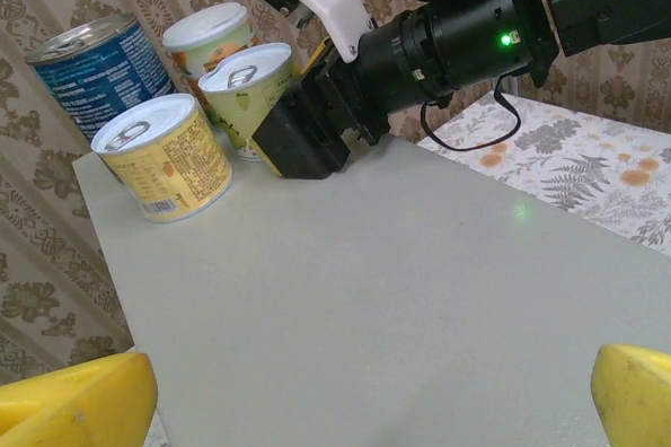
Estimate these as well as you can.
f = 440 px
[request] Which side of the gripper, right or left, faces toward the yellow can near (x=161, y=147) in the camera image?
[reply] left
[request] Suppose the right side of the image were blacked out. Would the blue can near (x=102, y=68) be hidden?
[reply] no
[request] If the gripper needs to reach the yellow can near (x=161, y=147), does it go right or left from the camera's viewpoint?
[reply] left
